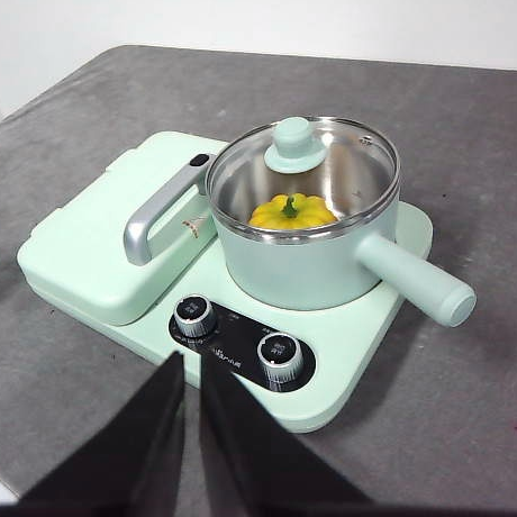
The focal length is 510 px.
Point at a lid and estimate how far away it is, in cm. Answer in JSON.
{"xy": [336, 160], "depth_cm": 43.7}
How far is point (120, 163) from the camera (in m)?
0.60
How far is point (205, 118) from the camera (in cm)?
80.8
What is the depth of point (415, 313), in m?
0.46
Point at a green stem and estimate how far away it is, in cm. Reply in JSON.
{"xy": [289, 210], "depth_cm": 43.9}
